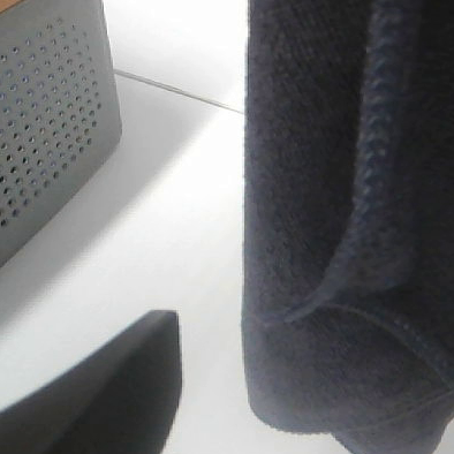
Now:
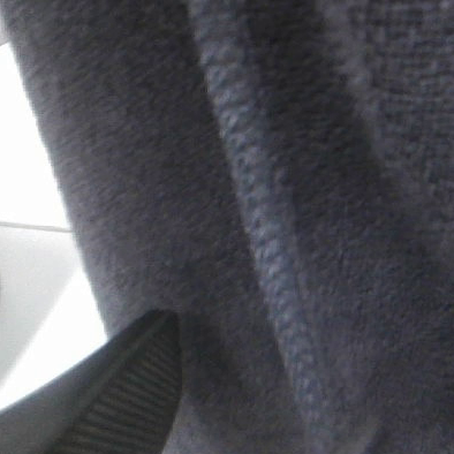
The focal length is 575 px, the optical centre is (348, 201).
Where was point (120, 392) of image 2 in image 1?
on the gripper
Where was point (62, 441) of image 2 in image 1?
on the gripper
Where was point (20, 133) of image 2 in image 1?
out of view
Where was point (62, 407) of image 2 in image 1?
on the gripper
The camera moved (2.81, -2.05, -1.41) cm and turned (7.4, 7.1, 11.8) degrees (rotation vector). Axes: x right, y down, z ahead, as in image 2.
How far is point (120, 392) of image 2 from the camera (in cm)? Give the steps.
In image 1: it moves with the camera, so can't triangulate
Depth by eye ≈ 9.0 cm
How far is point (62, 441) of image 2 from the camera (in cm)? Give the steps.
In image 1: it moves with the camera, so can't triangulate
Depth by eye ≈ 7.3 cm
